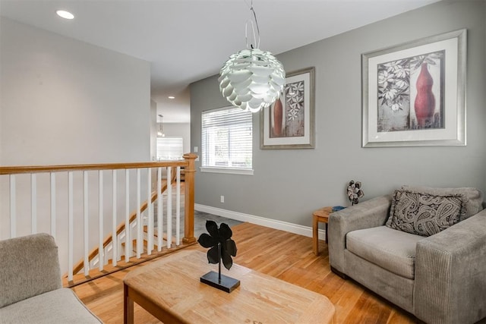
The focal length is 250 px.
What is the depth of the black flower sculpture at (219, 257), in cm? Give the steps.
Edge pixels: (222, 222), (226, 292)
Real size ≈ 34.9 cm
Size in pixels = √((226 − 222)² + (292 − 222)²) = 70 px
Depth = focal length × real size / size in pixels = 250 × 34.9 / 70 = 124.6 cm
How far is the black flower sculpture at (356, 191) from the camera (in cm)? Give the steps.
Edge pixels: (352, 180), (352, 205)
Real size ≈ 28.0 cm
Size in pixels = 205 − 180 = 25 px
Depth = focal length × real size / size in pixels = 250 × 28.0 / 25 = 280.0 cm
